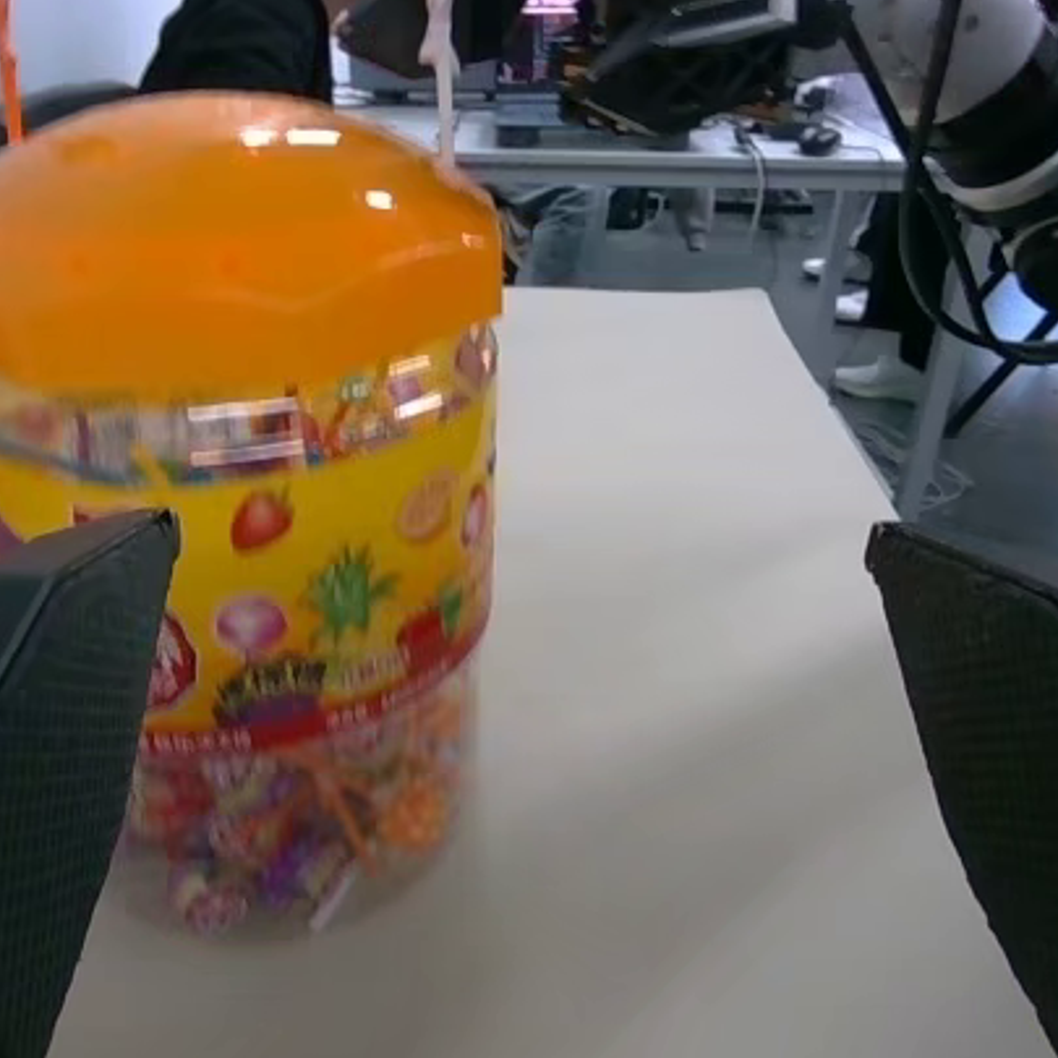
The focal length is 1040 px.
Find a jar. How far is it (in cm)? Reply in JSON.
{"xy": [212, 309], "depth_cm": 19.4}
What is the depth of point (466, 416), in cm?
21.7
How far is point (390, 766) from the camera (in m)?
0.253
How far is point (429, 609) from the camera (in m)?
0.230
